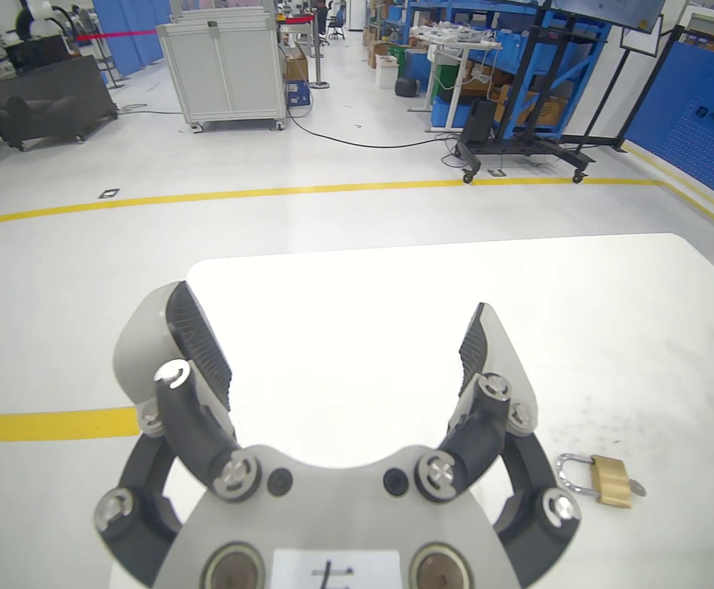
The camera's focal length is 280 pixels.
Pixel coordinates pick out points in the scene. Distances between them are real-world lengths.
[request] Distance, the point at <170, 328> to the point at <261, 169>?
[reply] Approximately 224 cm.
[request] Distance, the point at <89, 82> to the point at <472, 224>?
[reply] Approximately 361 cm.
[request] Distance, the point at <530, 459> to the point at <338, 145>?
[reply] Approximately 265 cm.
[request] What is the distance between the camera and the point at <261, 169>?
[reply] Approximately 201 cm.
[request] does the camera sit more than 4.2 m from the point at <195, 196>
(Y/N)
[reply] N.
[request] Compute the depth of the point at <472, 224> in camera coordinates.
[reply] Approximately 168 cm.
